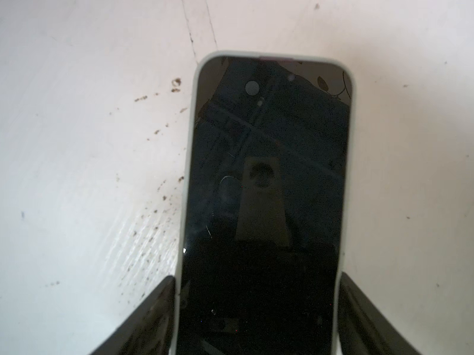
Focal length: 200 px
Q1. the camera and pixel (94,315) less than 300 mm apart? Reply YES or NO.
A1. YES

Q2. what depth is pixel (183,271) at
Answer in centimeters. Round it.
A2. About 9 cm

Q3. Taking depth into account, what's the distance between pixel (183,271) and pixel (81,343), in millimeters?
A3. About 67 mm

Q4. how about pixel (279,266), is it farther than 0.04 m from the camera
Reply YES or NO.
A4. YES

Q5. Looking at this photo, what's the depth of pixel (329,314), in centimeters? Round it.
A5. About 9 cm

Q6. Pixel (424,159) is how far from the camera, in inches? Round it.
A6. About 4 in

